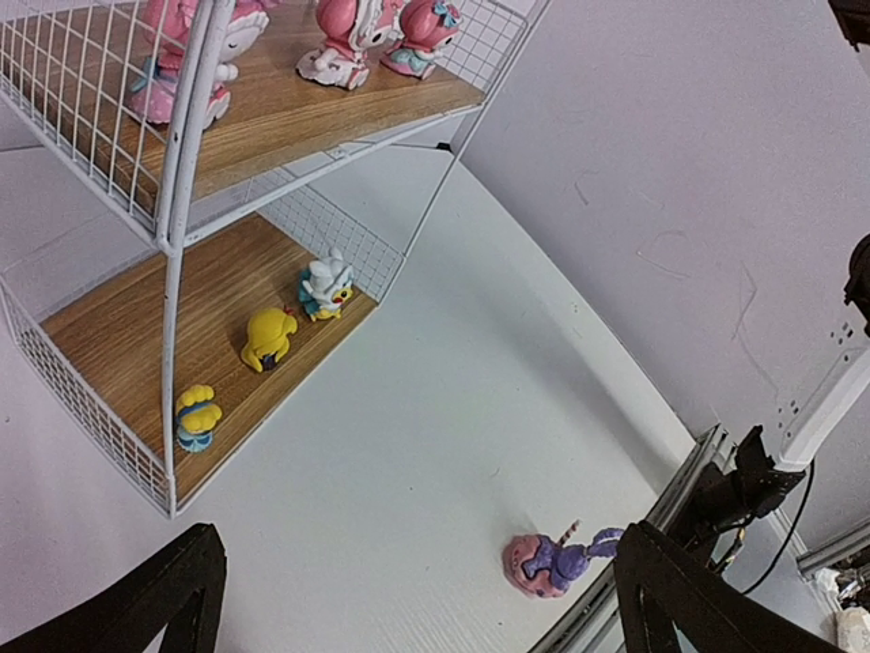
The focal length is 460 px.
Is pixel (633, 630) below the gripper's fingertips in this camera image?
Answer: yes
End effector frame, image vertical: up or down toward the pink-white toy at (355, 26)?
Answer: up
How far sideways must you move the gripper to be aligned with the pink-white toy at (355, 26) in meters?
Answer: left by 0.030 metres
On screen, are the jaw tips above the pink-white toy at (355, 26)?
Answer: no
